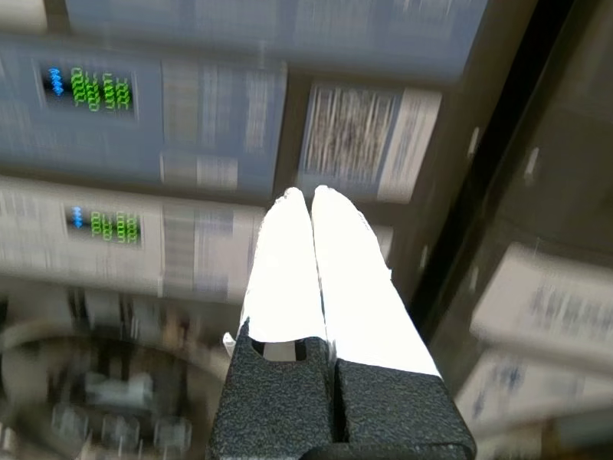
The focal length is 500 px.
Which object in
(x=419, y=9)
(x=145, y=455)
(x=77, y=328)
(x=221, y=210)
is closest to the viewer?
(x=419, y=9)

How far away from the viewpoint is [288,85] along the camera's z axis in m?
0.375

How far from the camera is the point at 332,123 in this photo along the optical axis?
39.5 centimetres

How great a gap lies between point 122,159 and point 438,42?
26.2 cm

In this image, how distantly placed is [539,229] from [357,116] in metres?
0.192

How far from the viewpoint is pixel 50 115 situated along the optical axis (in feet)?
1.257

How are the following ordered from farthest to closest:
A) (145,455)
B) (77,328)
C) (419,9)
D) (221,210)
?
(145,455) → (77,328) → (221,210) → (419,9)

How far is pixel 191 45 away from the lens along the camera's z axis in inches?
13.88

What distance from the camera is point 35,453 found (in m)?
0.733

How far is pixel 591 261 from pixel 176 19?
1.300ft

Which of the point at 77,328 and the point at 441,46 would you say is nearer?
the point at 441,46

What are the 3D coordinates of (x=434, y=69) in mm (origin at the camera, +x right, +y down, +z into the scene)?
(93, -118, 373)

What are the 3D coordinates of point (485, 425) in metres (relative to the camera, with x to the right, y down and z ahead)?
(0.209, 0.230, 0.608)

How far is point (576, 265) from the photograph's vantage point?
458 millimetres

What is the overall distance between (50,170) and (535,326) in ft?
1.561

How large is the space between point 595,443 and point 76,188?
25.30 inches

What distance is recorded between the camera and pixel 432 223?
1.568ft

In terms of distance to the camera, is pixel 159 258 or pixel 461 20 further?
pixel 159 258

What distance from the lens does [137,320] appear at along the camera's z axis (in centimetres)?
54.1

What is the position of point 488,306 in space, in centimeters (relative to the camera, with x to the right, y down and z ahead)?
(17.8, 7.5, 50.9)

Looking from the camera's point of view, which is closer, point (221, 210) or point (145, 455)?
point (221, 210)

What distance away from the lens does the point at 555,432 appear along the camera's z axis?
0.606m

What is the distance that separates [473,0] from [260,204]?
0.224 meters
